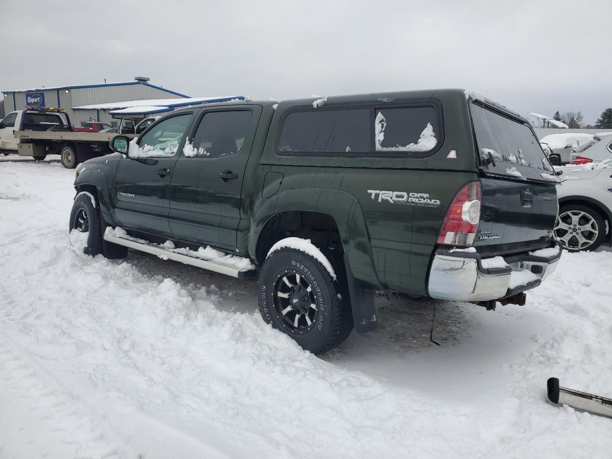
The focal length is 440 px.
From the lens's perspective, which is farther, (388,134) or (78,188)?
(78,188)

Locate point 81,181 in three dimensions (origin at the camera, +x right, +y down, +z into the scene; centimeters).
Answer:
(-283, -60, 562)

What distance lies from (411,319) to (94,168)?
13.8ft

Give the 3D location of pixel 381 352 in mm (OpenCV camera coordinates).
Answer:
(627, 1015, 3678)

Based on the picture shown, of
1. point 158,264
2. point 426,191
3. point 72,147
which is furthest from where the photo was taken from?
point 72,147

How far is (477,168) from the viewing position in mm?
2715

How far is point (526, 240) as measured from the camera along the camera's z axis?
3.43 metres

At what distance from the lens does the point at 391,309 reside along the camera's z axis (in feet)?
15.2

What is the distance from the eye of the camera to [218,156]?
412 centimetres

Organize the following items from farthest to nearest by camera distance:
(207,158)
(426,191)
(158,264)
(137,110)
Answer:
(137,110) → (158,264) → (207,158) → (426,191)

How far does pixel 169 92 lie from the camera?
43906mm

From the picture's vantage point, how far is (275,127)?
3785 millimetres

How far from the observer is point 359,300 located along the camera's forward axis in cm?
322

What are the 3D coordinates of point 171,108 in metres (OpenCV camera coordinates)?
(-8.75, -7.85, 28.91)

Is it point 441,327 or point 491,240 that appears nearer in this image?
point 491,240

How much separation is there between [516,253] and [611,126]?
5269 cm

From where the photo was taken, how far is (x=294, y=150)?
361 centimetres

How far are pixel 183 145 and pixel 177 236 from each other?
93 cm

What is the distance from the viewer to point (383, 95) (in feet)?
10.4

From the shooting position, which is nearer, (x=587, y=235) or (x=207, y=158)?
(x=207, y=158)

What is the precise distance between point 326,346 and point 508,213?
5.22 feet

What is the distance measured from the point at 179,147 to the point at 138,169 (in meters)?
0.72

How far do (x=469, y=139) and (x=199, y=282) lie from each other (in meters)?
3.37
